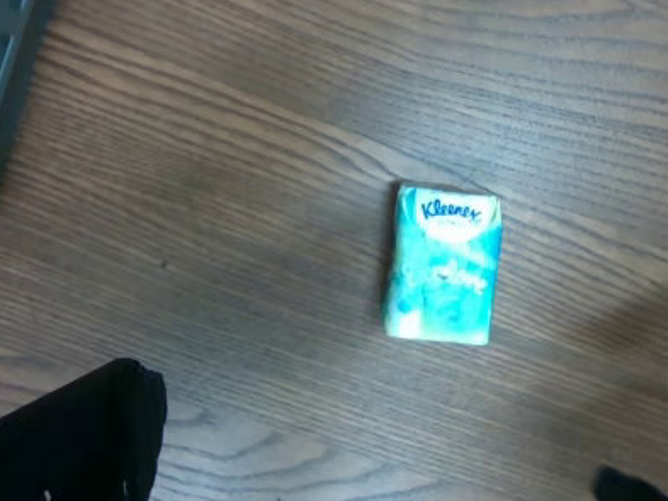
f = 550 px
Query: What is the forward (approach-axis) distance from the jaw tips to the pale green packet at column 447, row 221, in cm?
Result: ~16.5cm
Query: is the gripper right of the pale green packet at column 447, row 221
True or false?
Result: False
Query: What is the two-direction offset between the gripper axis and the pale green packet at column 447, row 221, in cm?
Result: Right by 1.4cm / down by 5.7cm
